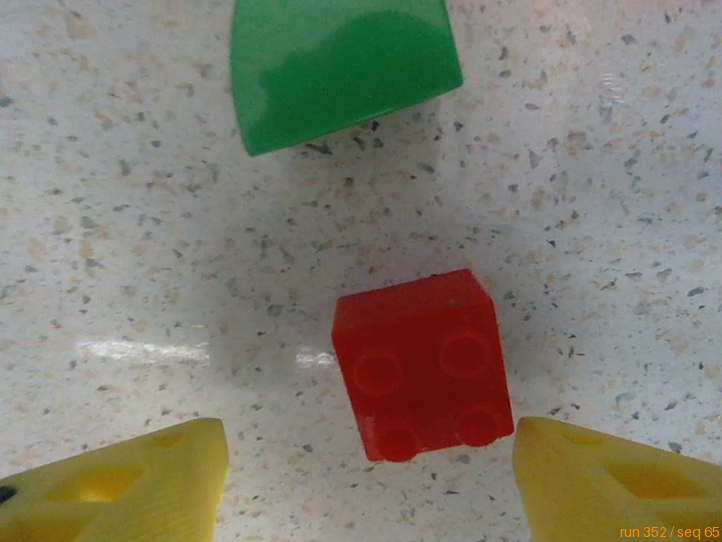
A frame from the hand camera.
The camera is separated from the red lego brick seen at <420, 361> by 8.4 centimetres.
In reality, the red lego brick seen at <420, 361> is 3.1 centimetres wide.
